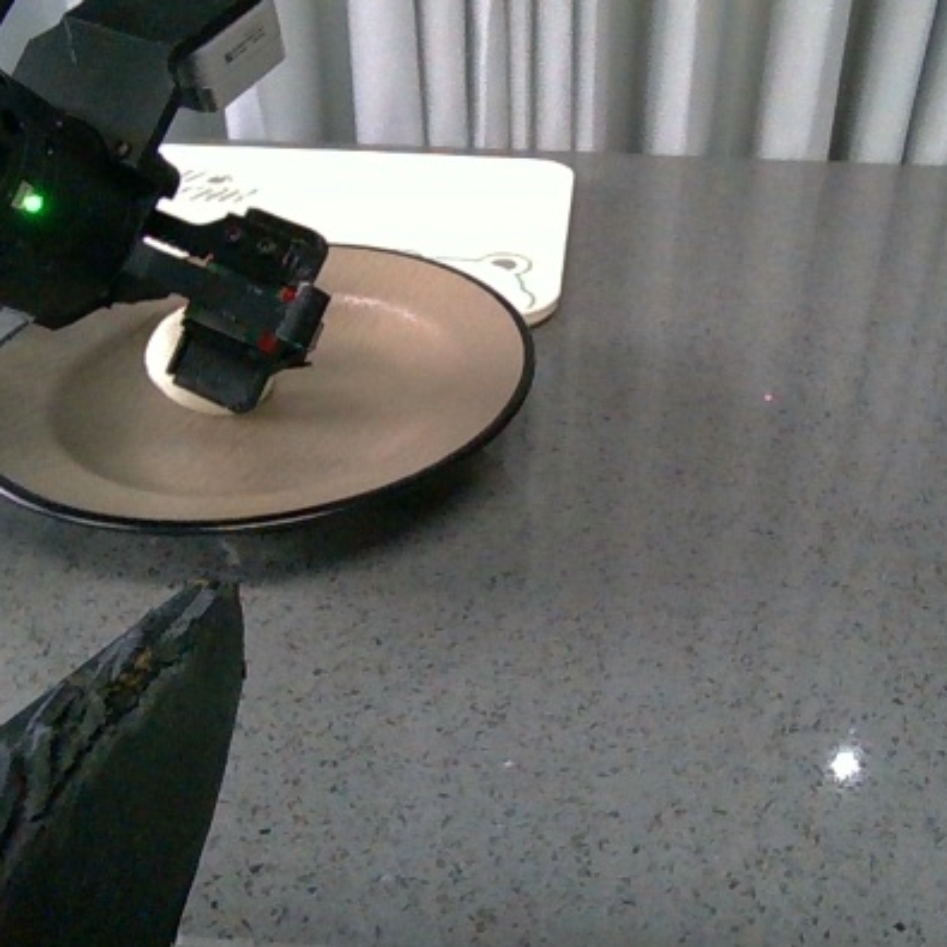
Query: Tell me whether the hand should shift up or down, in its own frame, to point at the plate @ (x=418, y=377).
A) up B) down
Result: B) down
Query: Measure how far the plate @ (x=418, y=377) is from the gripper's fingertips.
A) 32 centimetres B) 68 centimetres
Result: A) 32 centimetres
